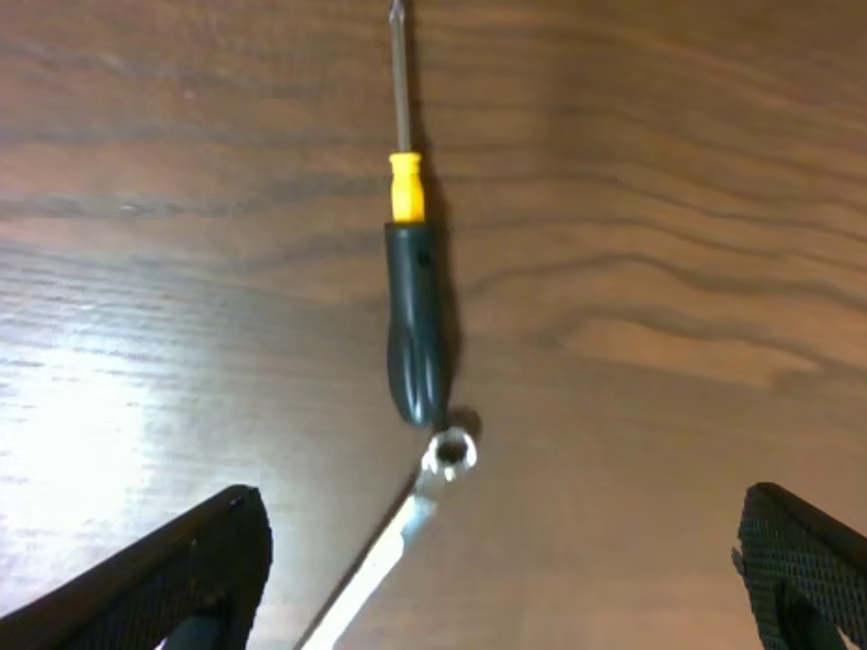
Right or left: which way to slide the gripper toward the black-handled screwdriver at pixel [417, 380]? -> left
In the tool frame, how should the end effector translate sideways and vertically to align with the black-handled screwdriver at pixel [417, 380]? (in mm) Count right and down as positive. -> -28, 43
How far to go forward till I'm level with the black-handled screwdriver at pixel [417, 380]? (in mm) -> 117
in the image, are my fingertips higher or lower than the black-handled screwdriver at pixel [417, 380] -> lower
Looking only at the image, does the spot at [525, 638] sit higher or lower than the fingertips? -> lower
